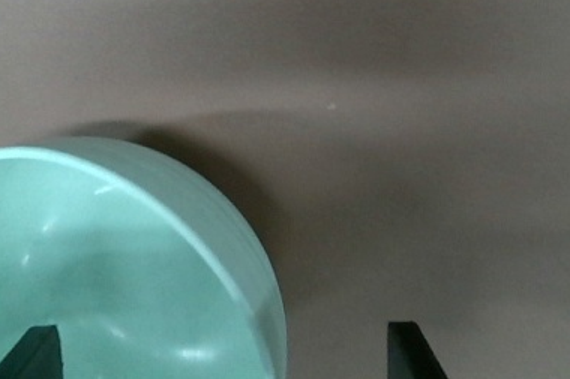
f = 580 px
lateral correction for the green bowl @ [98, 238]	Left.
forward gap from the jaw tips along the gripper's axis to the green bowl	61 millimetres.
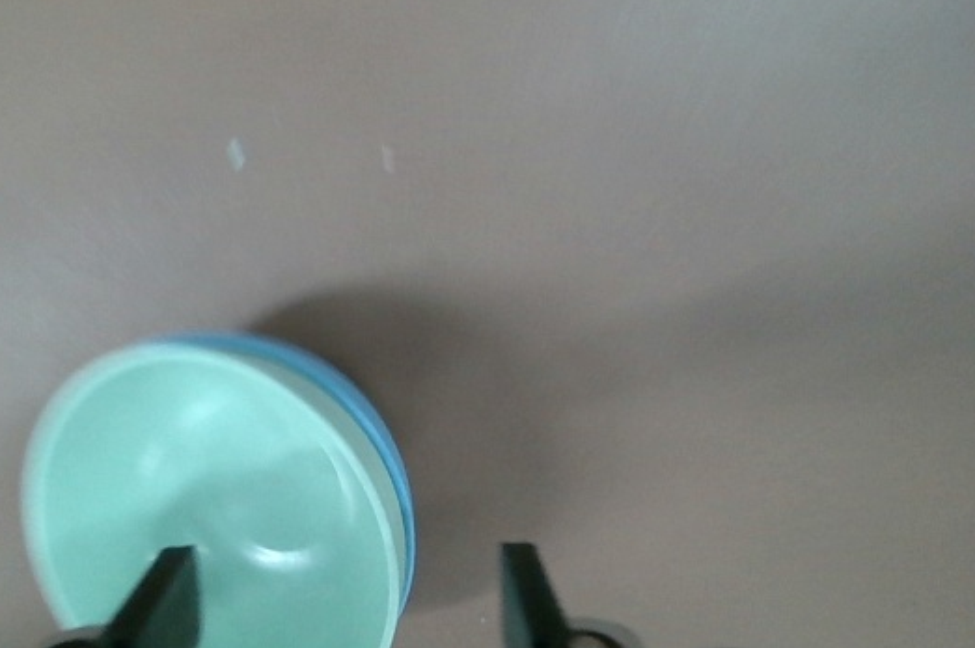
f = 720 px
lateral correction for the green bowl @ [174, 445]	Left.
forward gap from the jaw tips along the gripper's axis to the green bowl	73 millimetres.
